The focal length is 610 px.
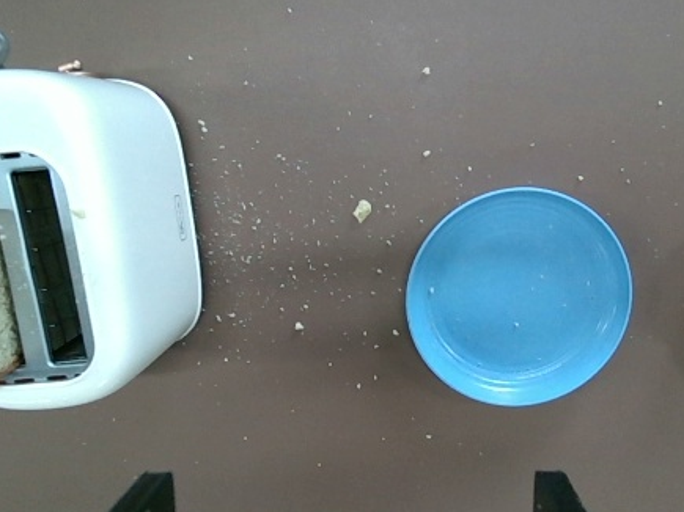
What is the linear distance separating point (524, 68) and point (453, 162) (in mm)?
99

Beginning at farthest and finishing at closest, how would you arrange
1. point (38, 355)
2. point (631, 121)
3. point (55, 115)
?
point (631, 121) > point (38, 355) > point (55, 115)

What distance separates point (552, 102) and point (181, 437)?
0.461m

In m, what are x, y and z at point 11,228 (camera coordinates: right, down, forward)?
(-0.208, -0.017, 0.402)

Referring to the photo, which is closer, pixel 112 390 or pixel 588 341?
pixel 112 390

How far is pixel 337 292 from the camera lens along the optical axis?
1.825 feet

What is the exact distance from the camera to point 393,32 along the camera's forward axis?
0.507 meters

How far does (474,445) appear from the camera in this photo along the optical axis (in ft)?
1.883

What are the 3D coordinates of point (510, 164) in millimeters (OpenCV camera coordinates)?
(147, -80, 520)

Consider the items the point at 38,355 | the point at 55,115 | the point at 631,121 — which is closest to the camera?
the point at 55,115

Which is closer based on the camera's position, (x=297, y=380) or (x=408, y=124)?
(x=408, y=124)

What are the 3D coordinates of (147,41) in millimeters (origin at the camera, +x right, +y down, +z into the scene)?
(-163, -181, 527)

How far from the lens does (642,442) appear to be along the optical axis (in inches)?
21.99

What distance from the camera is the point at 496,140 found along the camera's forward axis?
1.696 feet

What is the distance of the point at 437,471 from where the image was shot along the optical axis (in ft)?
1.912

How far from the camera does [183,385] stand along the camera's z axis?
0.587 metres

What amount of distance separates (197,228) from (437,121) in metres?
0.232

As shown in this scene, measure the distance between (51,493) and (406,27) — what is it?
1.827 feet

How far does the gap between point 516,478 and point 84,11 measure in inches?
22.50

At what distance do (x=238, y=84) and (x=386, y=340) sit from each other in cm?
26.1

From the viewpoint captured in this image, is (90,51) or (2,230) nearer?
(2,230)

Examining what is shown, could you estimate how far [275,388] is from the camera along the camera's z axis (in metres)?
0.580

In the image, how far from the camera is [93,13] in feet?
1.726
